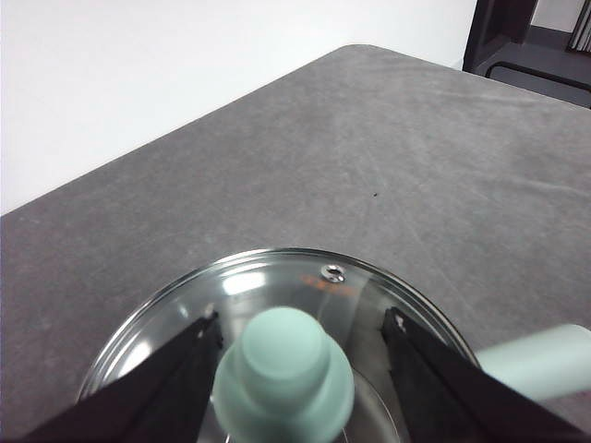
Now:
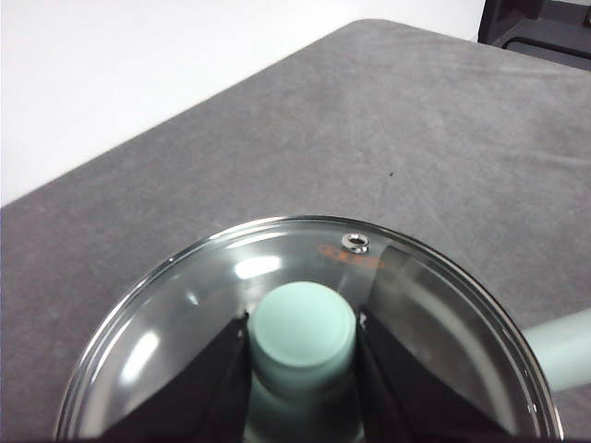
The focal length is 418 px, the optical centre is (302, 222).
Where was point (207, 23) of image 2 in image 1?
[202, 46]
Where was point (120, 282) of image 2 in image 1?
[112, 294]
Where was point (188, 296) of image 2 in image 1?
[181, 312]
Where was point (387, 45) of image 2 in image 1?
[374, 70]
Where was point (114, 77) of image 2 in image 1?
[112, 95]
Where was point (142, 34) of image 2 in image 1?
[140, 55]
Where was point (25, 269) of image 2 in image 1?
[19, 280]
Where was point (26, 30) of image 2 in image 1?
[28, 50]
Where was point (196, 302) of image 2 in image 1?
[189, 314]
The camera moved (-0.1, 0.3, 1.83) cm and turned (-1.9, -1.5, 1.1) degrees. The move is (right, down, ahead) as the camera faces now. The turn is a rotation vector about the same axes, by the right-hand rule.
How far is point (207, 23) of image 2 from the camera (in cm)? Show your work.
Same point in image 1: (202, 46)
Lens distortion: small
Without the rotation = (202, 46) rotated by (1.9, 1.5, -1.1) degrees = (209, 32)
Parallax in y = 32 − 23 = 9 px, too small to triangulate
Depth ≈ 52.8 cm
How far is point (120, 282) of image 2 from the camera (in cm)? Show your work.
Same point in image 1: (112, 294)
Lens distortion: small
Without the rotation = (112, 294) rotated by (1.9, 1.5, -1.1) degrees = (127, 283)
Parallax in x = 127 − 120 = 7 px, too small to triangulate
Depth ≈ 36.1 cm
